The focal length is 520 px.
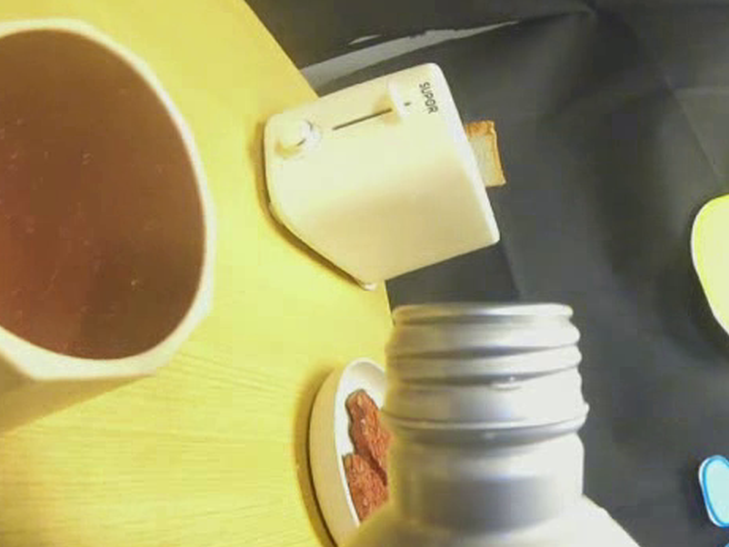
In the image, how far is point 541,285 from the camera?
67.3 cm

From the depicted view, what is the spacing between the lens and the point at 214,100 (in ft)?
1.421

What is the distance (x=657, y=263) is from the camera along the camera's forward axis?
25.13 inches

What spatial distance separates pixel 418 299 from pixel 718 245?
443 mm

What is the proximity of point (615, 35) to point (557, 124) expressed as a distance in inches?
12.60

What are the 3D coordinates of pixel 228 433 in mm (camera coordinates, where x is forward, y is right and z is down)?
(267, -79, 95)

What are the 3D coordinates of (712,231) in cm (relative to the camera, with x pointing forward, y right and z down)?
(62.7, 48.7, -9.3)

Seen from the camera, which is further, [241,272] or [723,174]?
[723,174]

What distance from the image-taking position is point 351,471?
31.7 cm

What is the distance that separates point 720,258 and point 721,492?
0.378m

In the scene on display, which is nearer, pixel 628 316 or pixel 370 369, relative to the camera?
pixel 370 369

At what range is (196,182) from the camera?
0.121 meters

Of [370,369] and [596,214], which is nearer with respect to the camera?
[370,369]

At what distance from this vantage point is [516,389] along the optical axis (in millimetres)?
70

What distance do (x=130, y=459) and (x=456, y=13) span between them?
1004 mm

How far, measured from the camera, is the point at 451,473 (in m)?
0.068

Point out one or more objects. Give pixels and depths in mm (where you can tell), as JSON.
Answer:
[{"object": "small white box", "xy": [380, 188], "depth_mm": 427}, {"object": "cup", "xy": [11, 236]}, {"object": "little plate", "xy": [332, 449], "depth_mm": 299}, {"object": "table", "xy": [154, 449], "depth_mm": 213}]

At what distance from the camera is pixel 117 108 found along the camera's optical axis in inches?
4.54
